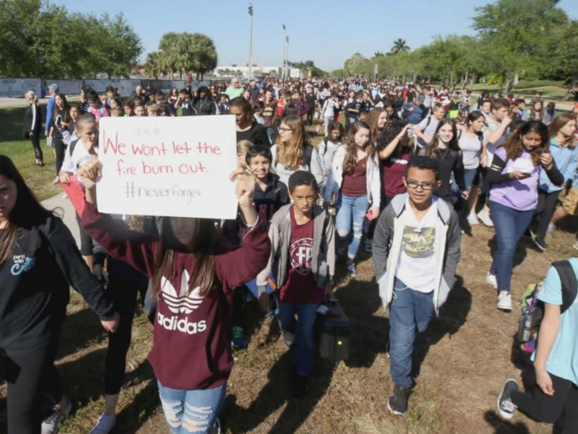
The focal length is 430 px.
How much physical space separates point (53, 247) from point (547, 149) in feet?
16.0

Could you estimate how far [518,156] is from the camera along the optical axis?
15.9 ft

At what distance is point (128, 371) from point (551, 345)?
3.18 metres

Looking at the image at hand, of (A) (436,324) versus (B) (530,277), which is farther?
(B) (530,277)

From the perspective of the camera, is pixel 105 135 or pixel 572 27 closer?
pixel 105 135

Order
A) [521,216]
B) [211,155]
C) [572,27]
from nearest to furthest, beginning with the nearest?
[211,155]
[521,216]
[572,27]

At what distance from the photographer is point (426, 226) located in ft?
10.9

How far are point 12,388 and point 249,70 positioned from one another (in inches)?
1468

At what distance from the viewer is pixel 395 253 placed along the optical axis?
11.1 ft

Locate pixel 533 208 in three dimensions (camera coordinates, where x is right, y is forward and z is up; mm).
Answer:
(2576, 4838, 95)

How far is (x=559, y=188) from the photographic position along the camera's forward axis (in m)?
6.67

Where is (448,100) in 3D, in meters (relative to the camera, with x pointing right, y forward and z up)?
(7.22, 20.55, 5.32)

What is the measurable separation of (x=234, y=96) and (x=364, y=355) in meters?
11.4

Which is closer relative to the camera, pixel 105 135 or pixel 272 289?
pixel 105 135

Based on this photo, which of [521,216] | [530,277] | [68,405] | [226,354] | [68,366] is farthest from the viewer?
[530,277]

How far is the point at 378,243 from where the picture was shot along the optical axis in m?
3.44

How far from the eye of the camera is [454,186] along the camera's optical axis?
279 inches

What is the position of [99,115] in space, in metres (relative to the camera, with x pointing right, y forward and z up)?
(-4.25, 9.39, 2.28)

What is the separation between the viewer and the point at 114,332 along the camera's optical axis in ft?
8.78

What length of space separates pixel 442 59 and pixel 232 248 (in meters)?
59.9

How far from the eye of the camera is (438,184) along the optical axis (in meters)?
3.45

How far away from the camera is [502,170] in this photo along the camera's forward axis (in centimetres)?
484

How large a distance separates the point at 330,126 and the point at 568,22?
66443mm
